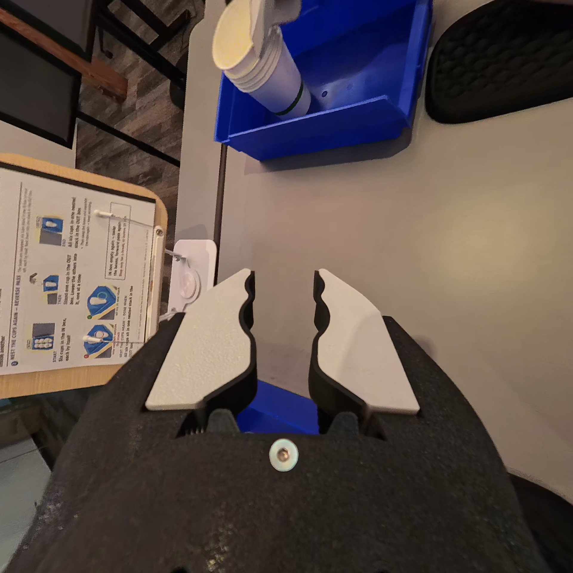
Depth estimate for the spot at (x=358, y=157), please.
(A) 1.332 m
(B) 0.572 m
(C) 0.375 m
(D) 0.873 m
C

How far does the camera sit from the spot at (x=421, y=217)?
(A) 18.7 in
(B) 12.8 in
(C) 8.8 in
B

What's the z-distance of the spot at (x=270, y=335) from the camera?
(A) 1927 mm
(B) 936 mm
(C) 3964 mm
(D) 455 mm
D

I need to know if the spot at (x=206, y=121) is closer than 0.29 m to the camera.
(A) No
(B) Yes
A

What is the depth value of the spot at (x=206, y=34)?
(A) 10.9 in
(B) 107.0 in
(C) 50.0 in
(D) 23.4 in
D

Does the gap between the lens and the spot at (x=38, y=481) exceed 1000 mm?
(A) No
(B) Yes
B

